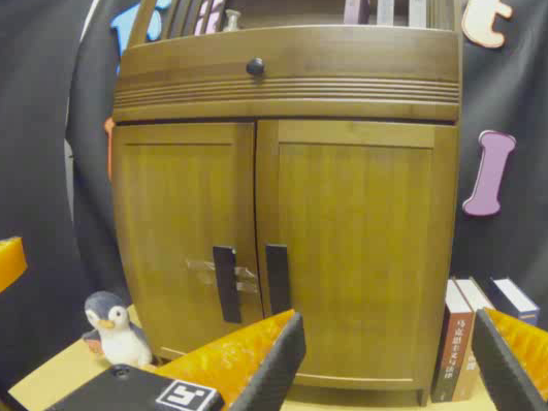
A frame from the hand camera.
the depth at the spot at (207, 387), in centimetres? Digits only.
9.0
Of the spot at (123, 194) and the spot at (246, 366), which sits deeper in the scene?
spot at (123, 194)
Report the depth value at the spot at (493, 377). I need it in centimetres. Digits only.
9.3
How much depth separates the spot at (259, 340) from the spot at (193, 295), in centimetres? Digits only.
41.9
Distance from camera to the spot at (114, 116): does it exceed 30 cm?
Yes
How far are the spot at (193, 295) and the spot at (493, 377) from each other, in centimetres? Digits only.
52.3
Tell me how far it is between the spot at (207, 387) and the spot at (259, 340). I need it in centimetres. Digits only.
4.7
